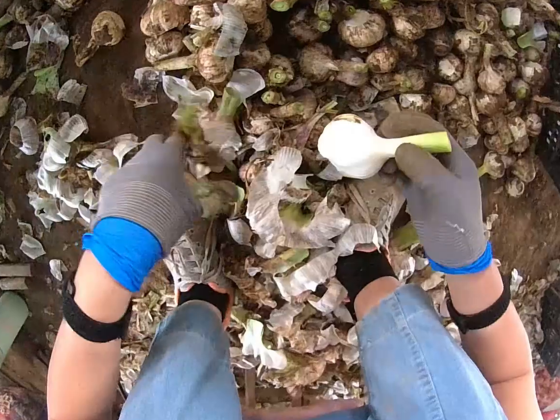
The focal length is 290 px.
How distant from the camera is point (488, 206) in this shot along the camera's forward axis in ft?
1.64

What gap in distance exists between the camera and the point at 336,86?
14.69 inches

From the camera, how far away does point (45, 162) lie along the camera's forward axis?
0.982 feet

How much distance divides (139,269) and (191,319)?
0.10 metres

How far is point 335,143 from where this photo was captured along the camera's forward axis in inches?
8.42

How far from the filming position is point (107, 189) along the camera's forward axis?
0.695 ft

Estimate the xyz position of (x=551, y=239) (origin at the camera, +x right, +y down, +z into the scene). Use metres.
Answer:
(0.768, 0.058, 0.562)

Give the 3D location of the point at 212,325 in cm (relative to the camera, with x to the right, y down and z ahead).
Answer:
(-6.9, 11.6, 27.6)

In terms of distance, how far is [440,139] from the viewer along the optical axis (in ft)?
0.63

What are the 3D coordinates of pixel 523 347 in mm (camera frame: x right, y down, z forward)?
(266, 141, 209)

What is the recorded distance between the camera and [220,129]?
1.071 ft

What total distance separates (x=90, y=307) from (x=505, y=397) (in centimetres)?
40.9

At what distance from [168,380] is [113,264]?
0.350 ft

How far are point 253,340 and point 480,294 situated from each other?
386 millimetres

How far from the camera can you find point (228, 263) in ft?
1.37

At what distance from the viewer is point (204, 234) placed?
0.38m
